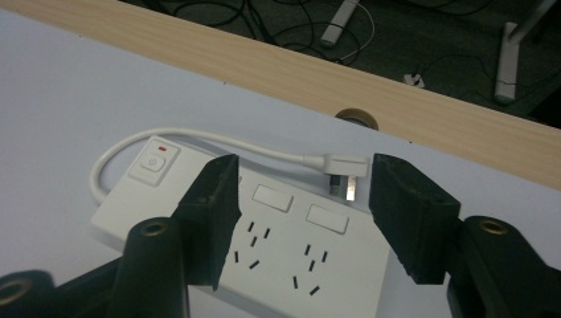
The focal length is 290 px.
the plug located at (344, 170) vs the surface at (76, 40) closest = plug located at (344, 170)
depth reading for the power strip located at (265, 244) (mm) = 204
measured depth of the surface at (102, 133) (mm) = 282
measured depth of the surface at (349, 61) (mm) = 1176
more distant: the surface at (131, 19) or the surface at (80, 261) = surface at (131, 19)
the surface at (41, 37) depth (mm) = 350
